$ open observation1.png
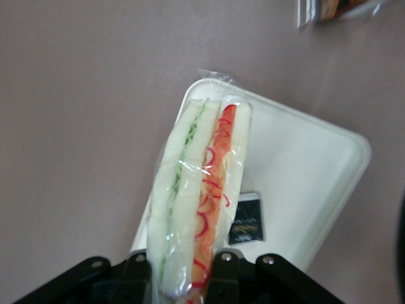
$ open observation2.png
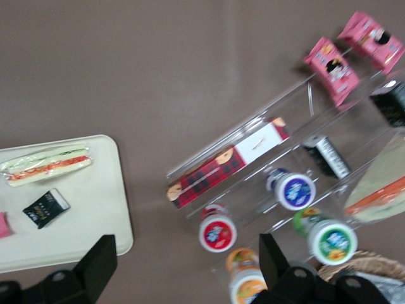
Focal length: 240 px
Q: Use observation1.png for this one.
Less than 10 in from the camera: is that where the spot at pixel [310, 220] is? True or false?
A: false
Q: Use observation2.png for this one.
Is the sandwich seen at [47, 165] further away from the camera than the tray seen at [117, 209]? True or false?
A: false
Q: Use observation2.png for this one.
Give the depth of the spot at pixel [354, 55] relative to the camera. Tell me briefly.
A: Somewhere near 20.3 in.
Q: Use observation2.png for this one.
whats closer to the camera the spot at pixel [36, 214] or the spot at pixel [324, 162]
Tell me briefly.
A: The spot at pixel [324, 162] is nearer.
